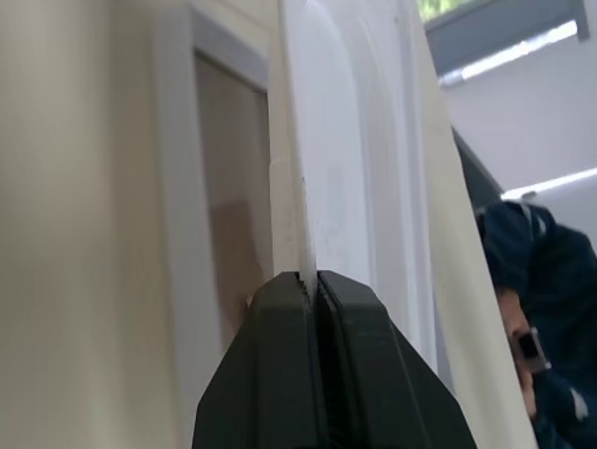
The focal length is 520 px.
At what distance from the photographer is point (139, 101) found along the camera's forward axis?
199 mm

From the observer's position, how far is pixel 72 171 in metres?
0.166

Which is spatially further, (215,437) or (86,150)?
(86,150)

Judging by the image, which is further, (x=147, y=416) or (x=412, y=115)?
(x=412, y=115)

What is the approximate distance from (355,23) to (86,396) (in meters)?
0.151

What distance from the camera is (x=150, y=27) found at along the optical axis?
216 mm

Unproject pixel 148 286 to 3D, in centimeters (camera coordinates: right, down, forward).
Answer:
(-5.2, 2.2, 17.9)

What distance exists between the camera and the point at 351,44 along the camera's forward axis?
185mm

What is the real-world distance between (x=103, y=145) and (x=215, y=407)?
0.454 ft

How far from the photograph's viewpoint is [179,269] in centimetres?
18.9

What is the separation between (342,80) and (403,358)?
0.126 metres

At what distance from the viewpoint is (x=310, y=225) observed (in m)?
0.101

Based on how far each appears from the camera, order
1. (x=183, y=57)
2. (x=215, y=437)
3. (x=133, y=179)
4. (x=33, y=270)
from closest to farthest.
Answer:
(x=215, y=437) → (x=33, y=270) → (x=133, y=179) → (x=183, y=57)

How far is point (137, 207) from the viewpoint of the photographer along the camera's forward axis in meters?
0.184

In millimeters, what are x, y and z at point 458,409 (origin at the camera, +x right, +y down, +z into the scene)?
(20, 24, 67)

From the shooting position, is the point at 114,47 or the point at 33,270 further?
the point at 114,47

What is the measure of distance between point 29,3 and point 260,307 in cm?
15.1

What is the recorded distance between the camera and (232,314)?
0.204m

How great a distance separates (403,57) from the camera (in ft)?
0.735

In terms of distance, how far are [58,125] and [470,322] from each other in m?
0.442

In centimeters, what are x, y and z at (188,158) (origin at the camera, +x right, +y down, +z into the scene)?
(-4.4, -2.6, 20.6)

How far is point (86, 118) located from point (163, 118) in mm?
35

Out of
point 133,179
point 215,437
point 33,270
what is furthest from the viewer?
point 133,179
